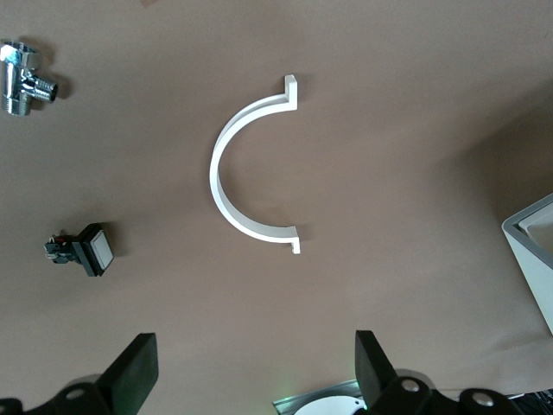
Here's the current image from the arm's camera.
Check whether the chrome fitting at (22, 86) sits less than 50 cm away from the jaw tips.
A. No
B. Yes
B
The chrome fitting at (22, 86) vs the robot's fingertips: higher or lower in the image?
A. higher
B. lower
A
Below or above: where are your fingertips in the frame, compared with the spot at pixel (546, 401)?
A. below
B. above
B
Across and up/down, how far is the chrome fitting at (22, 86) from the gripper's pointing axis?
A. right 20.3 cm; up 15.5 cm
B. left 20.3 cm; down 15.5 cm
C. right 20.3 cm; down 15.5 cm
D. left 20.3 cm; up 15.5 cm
D
